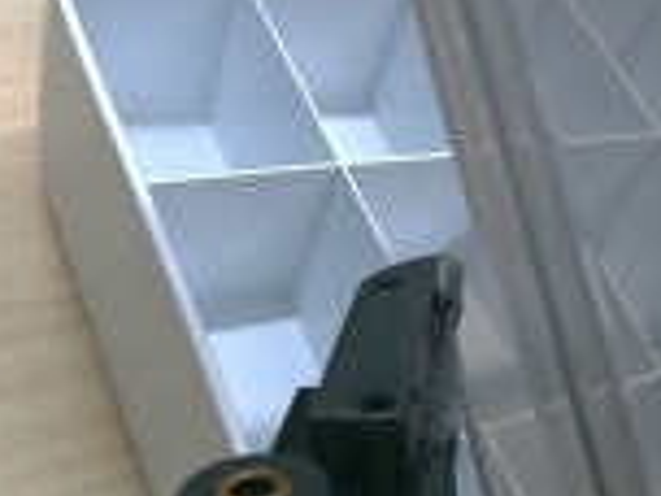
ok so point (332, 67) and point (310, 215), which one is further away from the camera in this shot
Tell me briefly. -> In this photo, of point (332, 67) and point (310, 215), the more distant one is point (332, 67).
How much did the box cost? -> Can't tell from the photo
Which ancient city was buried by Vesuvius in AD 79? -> Pompeii was buried by the eruption, along with nearby towns such as Herculaneum.
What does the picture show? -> A black gripper part is in front of a white box with empty compartments, partly covered by a clear plastic panel, on a light wood-grain surface.
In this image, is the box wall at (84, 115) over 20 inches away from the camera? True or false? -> False
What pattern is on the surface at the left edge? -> Light wood grain
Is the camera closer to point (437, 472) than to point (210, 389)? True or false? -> True
